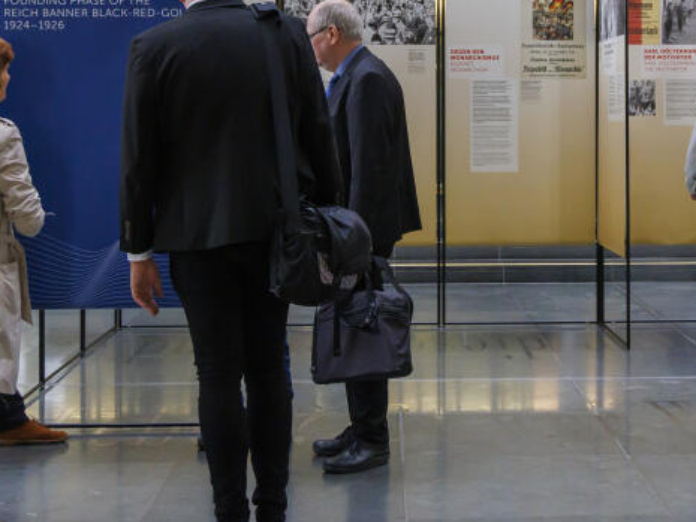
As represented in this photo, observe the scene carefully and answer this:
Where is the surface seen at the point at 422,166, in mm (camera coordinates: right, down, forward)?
(474, -597, 7410)

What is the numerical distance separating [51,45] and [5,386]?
176 centimetres

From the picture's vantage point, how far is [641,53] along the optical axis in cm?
728

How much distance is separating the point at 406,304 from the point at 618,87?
2.89 metres

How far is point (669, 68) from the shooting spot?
730 centimetres

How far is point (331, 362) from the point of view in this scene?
13.8 feet

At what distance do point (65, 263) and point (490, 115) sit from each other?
10.3ft

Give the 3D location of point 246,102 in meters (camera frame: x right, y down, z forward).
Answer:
(-0.29, -0.46, 3.39)

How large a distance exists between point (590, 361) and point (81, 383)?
2.68 metres

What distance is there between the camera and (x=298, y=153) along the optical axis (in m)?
3.57

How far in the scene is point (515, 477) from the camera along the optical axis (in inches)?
176

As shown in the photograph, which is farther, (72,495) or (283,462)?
(72,495)

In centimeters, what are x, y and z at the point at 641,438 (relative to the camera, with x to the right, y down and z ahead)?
(122, 73, 493)

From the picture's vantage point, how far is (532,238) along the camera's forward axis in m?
7.40

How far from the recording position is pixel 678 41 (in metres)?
7.28

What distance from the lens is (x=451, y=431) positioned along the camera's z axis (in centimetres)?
513

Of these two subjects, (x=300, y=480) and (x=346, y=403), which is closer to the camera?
(x=300, y=480)

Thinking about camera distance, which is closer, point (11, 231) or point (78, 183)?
point (11, 231)

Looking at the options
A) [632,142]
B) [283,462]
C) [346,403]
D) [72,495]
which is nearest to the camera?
[283,462]

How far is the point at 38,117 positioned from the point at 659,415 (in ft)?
9.78

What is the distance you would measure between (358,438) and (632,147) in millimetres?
3487

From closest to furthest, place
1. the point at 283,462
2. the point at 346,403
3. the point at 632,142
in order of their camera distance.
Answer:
the point at 283,462
the point at 346,403
the point at 632,142

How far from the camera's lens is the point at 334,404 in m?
5.58
